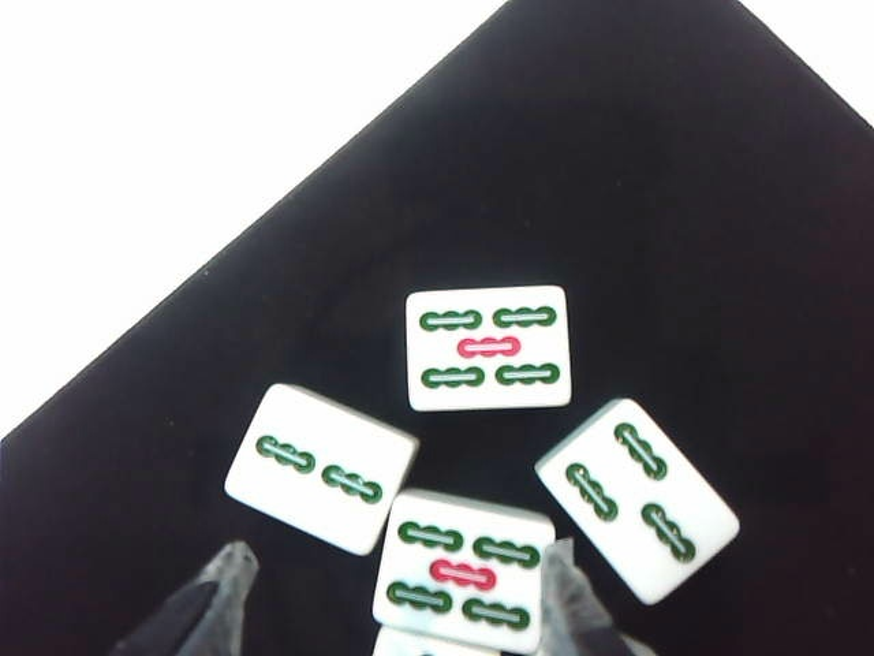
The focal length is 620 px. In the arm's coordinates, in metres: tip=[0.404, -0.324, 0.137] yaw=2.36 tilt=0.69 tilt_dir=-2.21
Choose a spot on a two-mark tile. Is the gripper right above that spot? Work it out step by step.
Two-mark tile: at (321, 466)
Going straight down, the gripper lands at: (441, 522)
Error right in the picture ≈ -0.033 m
Error up in the picture ≈ 0.014 m
Picture right, in the arm's axes = (cos(yaw), sin(yaw)) = (cos(2.36), sin(2.36)) = (-0.710, 0.704)
Picture up, in the arm's axes = (-sin(yaw), cos(yaw)) = (-0.704, -0.710)
Move = error right × picture right + error up × picture up = -0.033 × (-0.710, 0.704) + 0.014 × (-0.704, -0.710) = (0.014, -0.033) m
Goal = tip + move = (0.404, -0.324) + (0.014, -0.033) = (0.418, -0.357) m
Length of the move = √(0.014² + (-0.033)²) = 0.036 m
Lined up (within 0.02 m)? 0.036 ≥ 0.02, so no
